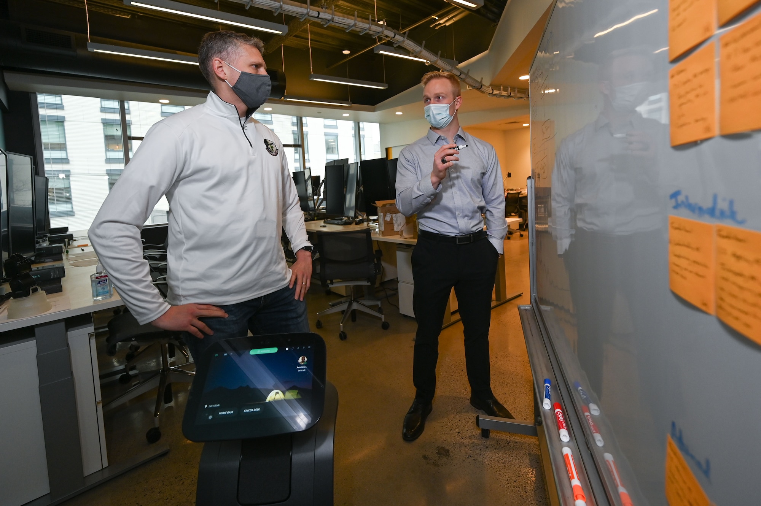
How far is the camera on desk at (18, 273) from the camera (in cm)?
178.8
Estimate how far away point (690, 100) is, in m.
0.395
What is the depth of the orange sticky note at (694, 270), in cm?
41.5
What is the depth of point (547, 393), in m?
1.014
